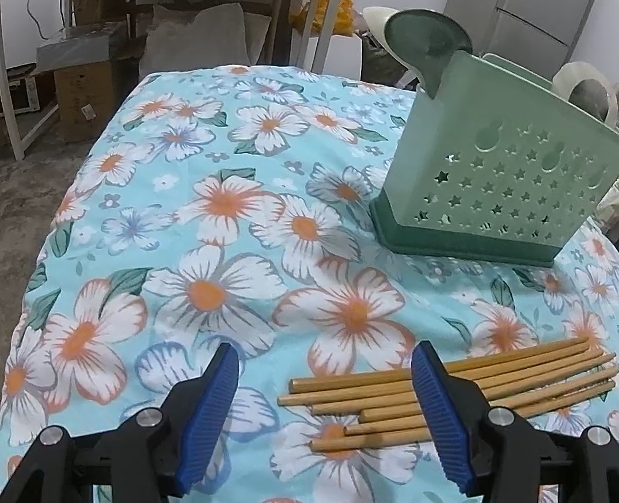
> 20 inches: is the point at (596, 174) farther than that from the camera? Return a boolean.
false
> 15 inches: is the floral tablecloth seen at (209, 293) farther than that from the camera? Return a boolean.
false
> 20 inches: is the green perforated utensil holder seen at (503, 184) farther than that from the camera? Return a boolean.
false
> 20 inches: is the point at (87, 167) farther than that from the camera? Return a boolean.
false
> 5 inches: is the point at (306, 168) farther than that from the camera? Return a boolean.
true
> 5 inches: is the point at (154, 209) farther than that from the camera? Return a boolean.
true
